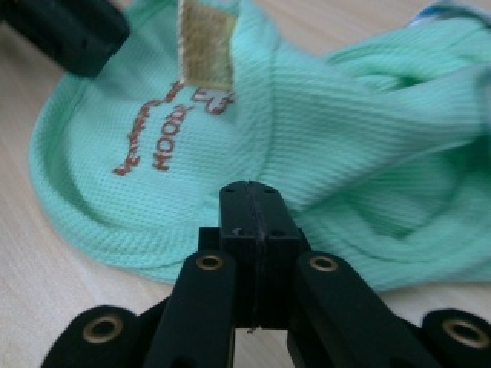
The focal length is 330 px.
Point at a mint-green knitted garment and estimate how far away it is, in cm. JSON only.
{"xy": [350, 126], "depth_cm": 9.9}
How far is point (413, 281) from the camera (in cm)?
9.7
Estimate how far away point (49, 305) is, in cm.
13.7
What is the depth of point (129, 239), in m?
0.121
